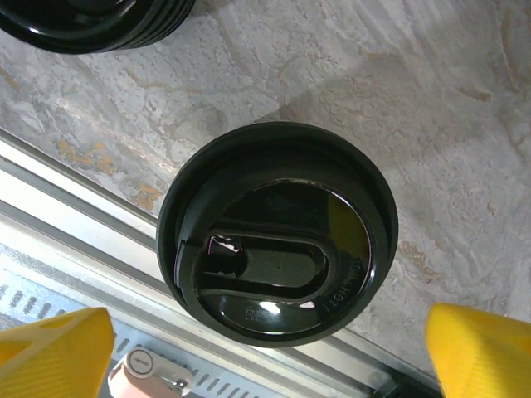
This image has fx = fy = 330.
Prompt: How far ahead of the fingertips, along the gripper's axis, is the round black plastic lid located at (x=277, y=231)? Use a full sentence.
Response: In the gripper's forward direction, the gap from the tips to the round black plastic lid located at (x=277, y=231) measures 2.1 cm.

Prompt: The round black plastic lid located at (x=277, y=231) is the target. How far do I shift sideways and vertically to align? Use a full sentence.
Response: In the wrist camera view, aligning the jaws with the round black plastic lid located at (x=277, y=231) takes a move of 0.3 cm to the right and 1.8 cm up.

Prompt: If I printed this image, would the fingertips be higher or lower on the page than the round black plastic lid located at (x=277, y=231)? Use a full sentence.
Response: The fingertips are lower in the image.

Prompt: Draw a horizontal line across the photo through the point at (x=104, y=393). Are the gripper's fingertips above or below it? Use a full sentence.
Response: The gripper's fingertips appear above the point at (x=104, y=393) in the photo.

